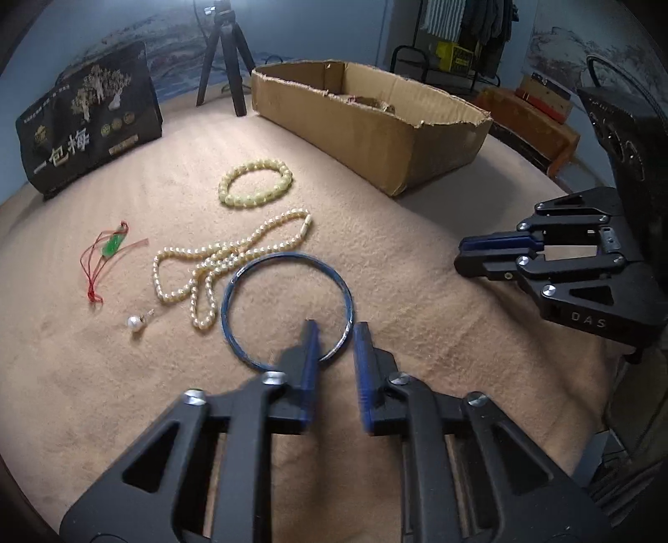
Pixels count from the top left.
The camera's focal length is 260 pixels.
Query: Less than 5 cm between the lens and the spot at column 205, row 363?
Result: no
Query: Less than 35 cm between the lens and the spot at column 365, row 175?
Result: yes
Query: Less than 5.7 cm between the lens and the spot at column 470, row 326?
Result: no
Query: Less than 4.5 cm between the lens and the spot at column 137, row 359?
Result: no
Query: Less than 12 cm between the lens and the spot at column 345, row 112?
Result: no
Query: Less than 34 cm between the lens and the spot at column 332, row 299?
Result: yes
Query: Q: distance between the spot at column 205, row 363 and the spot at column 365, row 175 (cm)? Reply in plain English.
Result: Going straight from the spot at column 205, row 363 to the spot at column 365, row 175 covers 17.6 cm.
